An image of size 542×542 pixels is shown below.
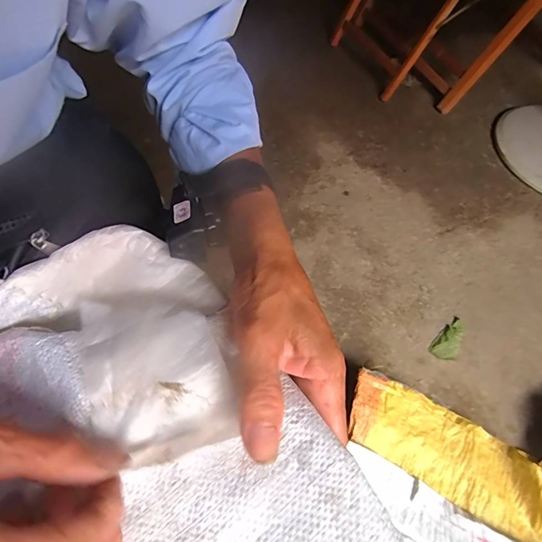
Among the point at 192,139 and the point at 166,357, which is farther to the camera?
the point at 192,139

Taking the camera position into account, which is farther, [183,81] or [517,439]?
[517,439]

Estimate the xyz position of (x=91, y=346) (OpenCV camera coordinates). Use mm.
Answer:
(-112, 47, 230)

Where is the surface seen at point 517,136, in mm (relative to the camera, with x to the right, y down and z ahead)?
(665, -363, 996)

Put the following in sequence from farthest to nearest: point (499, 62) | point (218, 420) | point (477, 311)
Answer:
point (499, 62), point (477, 311), point (218, 420)

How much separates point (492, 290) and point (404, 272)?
0.599 ft

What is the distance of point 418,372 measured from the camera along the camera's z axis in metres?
0.689

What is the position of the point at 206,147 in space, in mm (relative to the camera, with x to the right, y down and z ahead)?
(-53, -101, 302)

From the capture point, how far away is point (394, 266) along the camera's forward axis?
0.803 m

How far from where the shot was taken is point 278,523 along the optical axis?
189 mm

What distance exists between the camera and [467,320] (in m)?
0.744

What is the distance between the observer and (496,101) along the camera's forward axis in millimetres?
1139

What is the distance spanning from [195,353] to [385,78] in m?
1.194

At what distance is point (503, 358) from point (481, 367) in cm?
5.8

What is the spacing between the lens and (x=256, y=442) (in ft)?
0.611

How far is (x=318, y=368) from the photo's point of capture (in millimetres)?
216

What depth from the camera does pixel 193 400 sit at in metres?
0.216

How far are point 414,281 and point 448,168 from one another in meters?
0.395

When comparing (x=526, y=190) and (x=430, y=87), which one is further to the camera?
(x=430, y=87)

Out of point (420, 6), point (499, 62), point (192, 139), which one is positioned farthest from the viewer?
point (499, 62)

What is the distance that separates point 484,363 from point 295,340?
0.641 meters

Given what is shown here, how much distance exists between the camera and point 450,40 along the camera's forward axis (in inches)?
46.51
